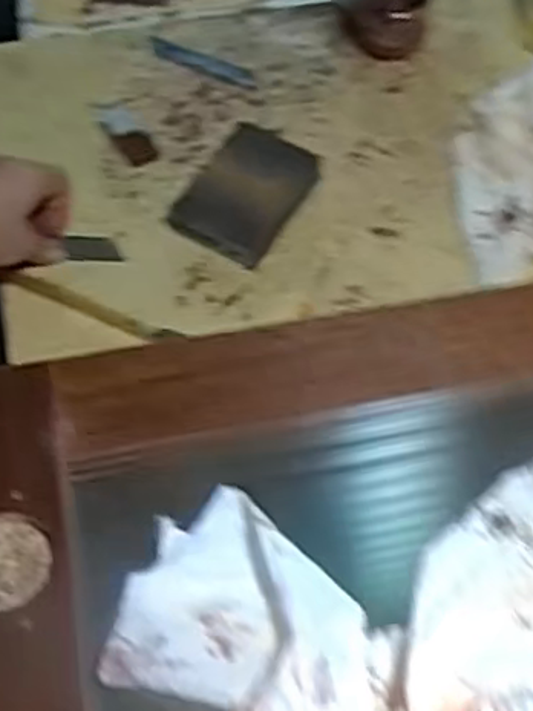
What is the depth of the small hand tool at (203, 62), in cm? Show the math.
Opposite edges: (151, 44), (256, 82)
Real span parallel to the image plane ≈ 8.8 cm
Span in the image = √((256 − 151)² + (82 − 44)²) = 112 px
Focal length ≈ 950 px
Depth = focal length × real span / span in the image = 950 × 8.8 / 112 = 74.6 cm
